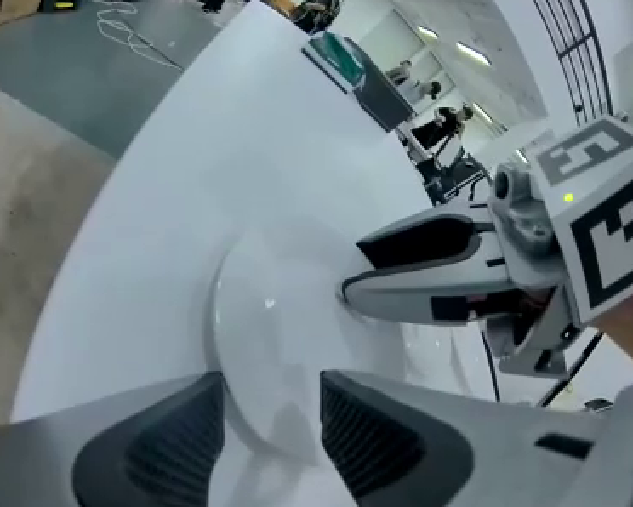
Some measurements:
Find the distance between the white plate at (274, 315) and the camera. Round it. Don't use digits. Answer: fourteen centimetres
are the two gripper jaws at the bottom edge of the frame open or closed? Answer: They are open, with a clear gap between them.
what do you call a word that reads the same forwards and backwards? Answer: It's called a palindrome.
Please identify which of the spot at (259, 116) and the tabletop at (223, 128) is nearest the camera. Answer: the tabletop at (223, 128)
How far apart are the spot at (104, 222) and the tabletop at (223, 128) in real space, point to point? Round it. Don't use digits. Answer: thirteen centimetres
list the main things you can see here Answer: A white plate on a white table, two grippers, black-and-white markers, a dark box with a green top, some cables on the floor and people in the background.
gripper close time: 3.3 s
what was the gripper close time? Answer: 3.3 s
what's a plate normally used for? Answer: It's normally used for serving and eating food.
